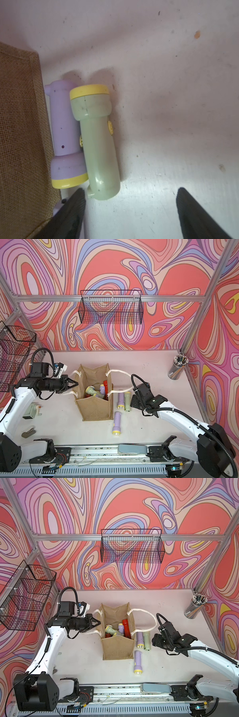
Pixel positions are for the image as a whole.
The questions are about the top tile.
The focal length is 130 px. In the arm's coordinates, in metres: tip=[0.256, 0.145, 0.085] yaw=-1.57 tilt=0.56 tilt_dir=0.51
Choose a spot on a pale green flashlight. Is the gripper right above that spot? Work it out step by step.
Pale green flashlight: at (96, 145)
Spot straight below the gripper: (150, 164)
Gap right in the image ≈ -0.054 m
Gap up in the image ≈ 0.025 m
Image right, in the arm's axes = (cos(yaw), sin(yaw)) = (cos(-1.57), sin(-1.57)) = (0.001, -1.000)
Image up, in the arm's axes = (-sin(yaw), cos(yaw)) = (1.000, 0.001)
Move = gap right * image right + gap up * image up = -0.054 * (0.001, -1.000) + 0.025 * (1.000, 0.001) = (0.025, 0.054) m
Target = tip + move = (0.256, 0.145) + (0.025, 0.054) = (0.281, 0.199) m
Distance to move = sqrt(0.025^2 + 0.054^2) = 0.060 m
Lined up (within 0.02 m)? 0.060 >= 0.02, so no
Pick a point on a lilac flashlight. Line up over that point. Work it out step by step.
Lilac flashlight: at (64, 128)
Spot straight below the gripper: (150, 164)
Gap right in the image ≈ -0.095 m
Gap up in the image ≈ 0.042 m
Image right, in the arm's axes = (cos(yaw), sin(yaw)) = (cos(-1.57), sin(-1.57)) = (0.001, -1.000)
Image up, in the arm's axes = (-sin(yaw), cos(yaw)) = (1.000, 0.001)
Move = gap right * image right + gap up * image up = -0.095 * (0.001, -1.000) + 0.042 * (1.000, 0.001) = (0.042, 0.095) m
Target = tip + move = (0.256, 0.145) + (0.042, 0.095) = (0.298, 0.240) m
Distance to move = sqrt(0.042^2 + 0.095^2) = 0.104 m
Lined up before moving (within 0.02 m)? 0.104 >= 0.02, so no
